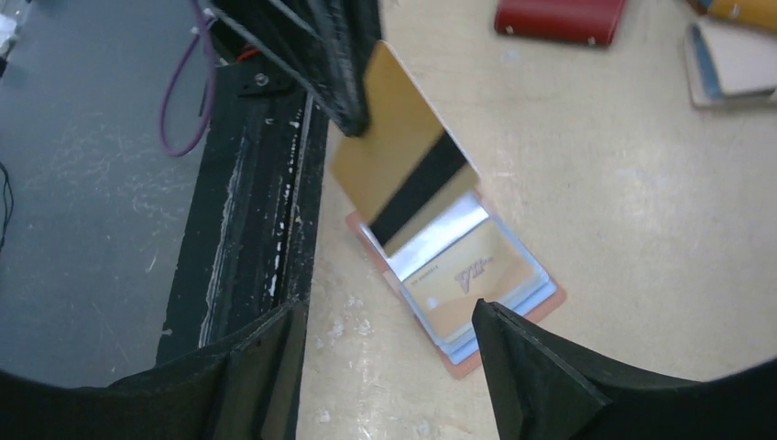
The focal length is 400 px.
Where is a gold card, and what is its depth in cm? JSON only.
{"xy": [481, 268], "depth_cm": 30.0}
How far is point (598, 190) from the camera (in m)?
0.311
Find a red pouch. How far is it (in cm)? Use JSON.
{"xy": [564, 20], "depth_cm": 34.6}
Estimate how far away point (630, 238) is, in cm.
29.4
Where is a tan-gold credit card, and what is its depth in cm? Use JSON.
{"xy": [403, 170], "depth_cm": 14.2}
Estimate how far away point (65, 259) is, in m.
0.436
